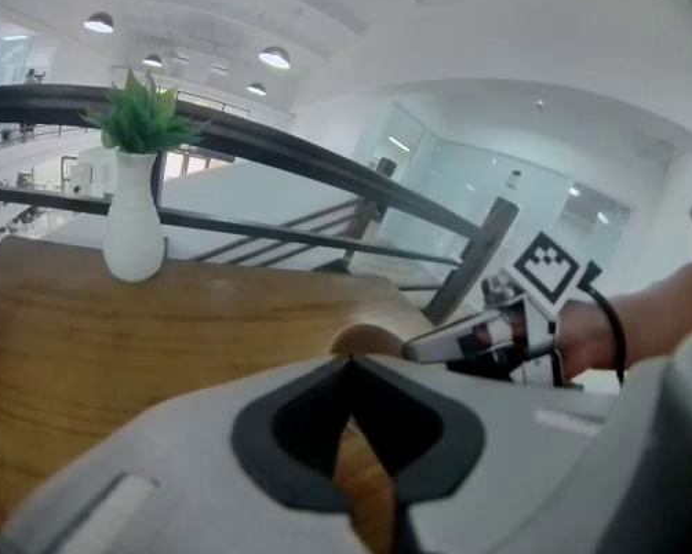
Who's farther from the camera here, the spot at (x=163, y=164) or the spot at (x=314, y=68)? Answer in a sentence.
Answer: Between the spot at (x=314, y=68) and the spot at (x=163, y=164), the one that lies farther from the camera is the spot at (x=314, y=68).
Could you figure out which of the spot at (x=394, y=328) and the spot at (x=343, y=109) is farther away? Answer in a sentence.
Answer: Comparing the spot at (x=394, y=328) with the spot at (x=343, y=109), the object at greater depth is the spot at (x=343, y=109).
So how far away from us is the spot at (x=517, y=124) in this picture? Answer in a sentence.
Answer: The camera's distance to the spot at (x=517, y=124) comes out to 210 centimeters.
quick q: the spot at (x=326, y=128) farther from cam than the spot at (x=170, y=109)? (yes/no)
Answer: Yes.
